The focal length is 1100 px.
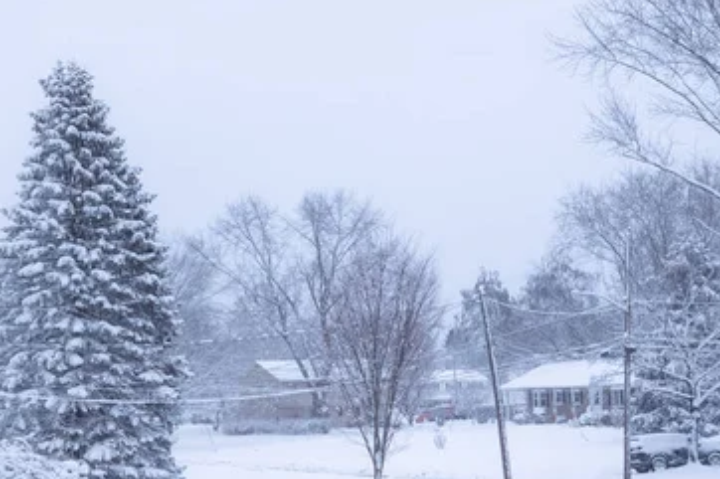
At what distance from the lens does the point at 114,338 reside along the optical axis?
3049cm

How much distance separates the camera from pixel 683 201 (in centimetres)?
5516

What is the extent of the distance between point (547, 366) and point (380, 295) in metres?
48.5

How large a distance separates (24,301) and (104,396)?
3.42m

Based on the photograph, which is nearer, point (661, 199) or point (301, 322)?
point (661, 199)

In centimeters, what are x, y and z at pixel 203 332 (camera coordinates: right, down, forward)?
(-963, 577, 6720)

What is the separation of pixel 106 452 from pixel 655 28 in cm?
1845

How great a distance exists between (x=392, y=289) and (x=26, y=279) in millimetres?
10484

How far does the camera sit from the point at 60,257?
1175 inches

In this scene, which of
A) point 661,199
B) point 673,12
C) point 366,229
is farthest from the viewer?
point 366,229

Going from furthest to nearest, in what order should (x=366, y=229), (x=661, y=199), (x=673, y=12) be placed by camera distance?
1. (x=366, y=229)
2. (x=661, y=199)
3. (x=673, y=12)

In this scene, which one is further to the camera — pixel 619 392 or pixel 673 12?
pixel 619 392

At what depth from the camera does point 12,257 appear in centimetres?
3131

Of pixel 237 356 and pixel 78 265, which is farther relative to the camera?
pixel 237 356

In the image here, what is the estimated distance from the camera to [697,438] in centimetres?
3844

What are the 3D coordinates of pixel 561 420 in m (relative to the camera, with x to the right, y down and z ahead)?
(12.24, 11.00, 67.00)

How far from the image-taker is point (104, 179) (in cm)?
3092

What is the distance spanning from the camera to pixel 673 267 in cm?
4128

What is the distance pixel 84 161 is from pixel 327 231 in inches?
1426

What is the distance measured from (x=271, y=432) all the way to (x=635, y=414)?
2584 cm

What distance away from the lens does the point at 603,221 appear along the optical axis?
5609 centimetres

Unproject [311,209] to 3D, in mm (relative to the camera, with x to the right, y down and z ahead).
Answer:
(-2967, -1805, 66561)

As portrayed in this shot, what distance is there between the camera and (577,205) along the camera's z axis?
57.7 m
